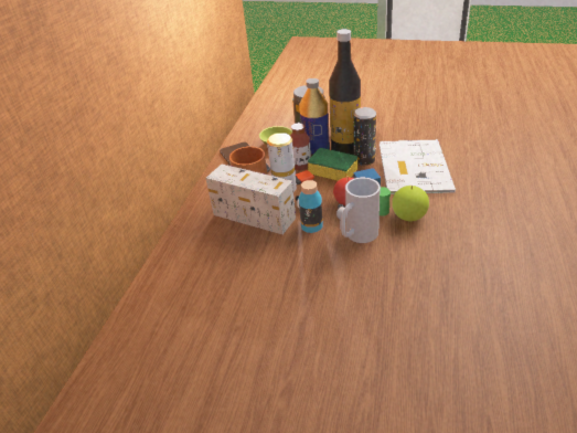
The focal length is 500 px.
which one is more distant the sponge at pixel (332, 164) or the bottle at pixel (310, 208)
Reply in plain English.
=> Of the sponge at pixel (332, 164) and the bottle at pixel (310, 208), the one farther from the camera is the sponge.
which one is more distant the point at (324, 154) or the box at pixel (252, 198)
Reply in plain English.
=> Of the point at (324, 154) and the box at pixel (252, 198), the one farther from the camera is the point at (324, 154).
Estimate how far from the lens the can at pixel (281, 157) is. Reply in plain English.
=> The depth of the can at pixel (281, 157) is 1.066 metres.
